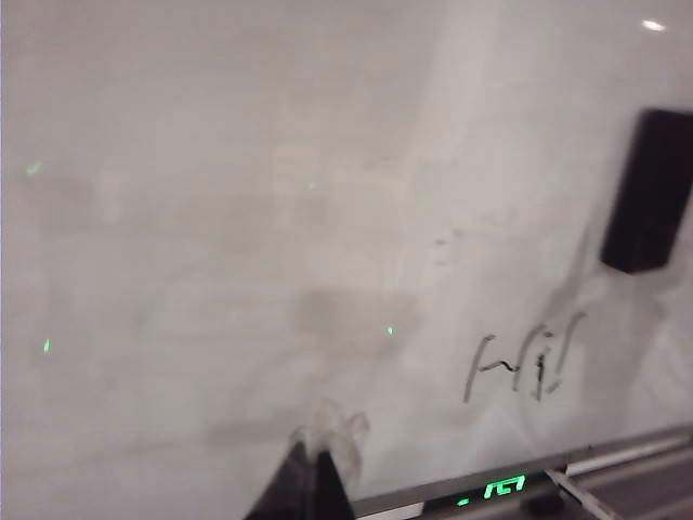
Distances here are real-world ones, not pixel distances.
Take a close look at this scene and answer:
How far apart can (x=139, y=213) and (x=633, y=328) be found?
0.429 m

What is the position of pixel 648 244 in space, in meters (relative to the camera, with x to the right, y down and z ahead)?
(0.239, -0.014, 0.404)

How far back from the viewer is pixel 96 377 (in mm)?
267

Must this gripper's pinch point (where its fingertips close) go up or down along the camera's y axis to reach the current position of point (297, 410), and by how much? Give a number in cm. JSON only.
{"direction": "down", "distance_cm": 6.3}

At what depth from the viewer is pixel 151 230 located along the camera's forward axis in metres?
0.245

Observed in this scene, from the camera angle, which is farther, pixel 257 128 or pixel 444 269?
pixel 444 269

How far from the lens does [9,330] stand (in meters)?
0.239

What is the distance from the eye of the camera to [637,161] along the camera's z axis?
1.176 ft

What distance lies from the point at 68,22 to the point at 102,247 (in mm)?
99

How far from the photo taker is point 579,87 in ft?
1.007

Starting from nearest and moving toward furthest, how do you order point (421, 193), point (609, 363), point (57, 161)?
1. point (57, 161)
2. point (421, 193)
3. point (609, 363)

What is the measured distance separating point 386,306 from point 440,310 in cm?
4.5

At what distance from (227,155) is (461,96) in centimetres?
13.4

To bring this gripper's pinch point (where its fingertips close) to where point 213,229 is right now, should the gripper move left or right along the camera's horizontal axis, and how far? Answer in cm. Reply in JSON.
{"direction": "left", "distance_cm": 6.5}

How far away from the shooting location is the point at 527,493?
49.7 cm

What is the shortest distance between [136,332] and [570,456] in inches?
17.87

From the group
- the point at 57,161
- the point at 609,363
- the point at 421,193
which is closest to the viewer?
the point at 57,161

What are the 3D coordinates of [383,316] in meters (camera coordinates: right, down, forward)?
(0.019, 0.037, 0.328)

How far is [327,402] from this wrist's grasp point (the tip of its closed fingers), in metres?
0.253

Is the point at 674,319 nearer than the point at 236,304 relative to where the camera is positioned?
No

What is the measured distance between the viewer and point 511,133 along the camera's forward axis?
11.90 inches

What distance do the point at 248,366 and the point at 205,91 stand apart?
16.1cm

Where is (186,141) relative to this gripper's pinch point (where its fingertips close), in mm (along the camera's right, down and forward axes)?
(-70, -95, 138)

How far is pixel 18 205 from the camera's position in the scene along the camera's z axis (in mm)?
219

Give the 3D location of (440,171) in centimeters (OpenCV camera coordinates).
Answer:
(5.1, -5.4, 29.5)

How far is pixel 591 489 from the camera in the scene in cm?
53.2
